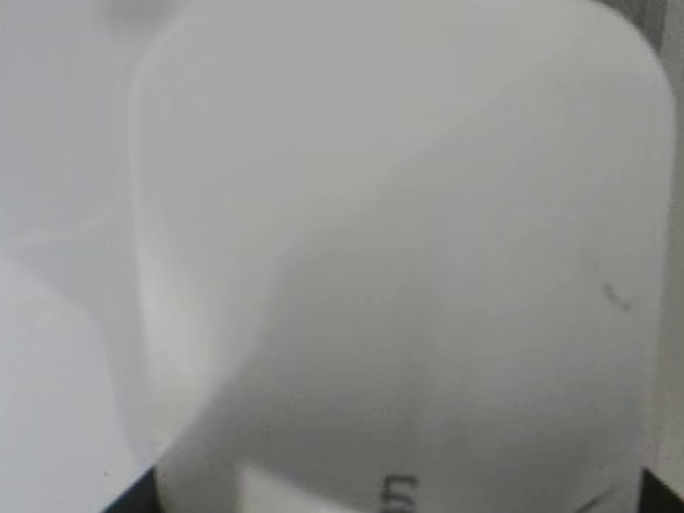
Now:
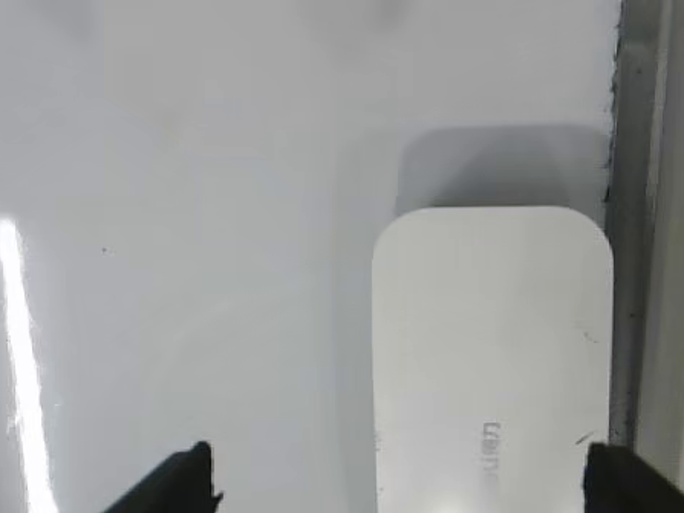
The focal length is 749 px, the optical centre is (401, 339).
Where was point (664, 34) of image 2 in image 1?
out of view
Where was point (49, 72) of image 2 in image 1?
out of view
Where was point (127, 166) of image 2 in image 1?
out of view
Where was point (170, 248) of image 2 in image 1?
out of view
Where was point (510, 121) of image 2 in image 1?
out of view
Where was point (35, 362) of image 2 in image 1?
out of view
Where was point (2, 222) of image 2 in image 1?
out of view
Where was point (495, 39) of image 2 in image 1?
out of view
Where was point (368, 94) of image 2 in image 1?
out of view
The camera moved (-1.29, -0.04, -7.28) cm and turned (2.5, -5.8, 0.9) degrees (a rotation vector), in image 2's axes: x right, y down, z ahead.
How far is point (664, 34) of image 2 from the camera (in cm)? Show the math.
In image 1: out of view, so can't triangulate
Depth by eye ≈ 19.4 cm
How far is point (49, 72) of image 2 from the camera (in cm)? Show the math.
In image 1: out of view, so can't triangulate
Depth by eye ≈ 21.2 cm
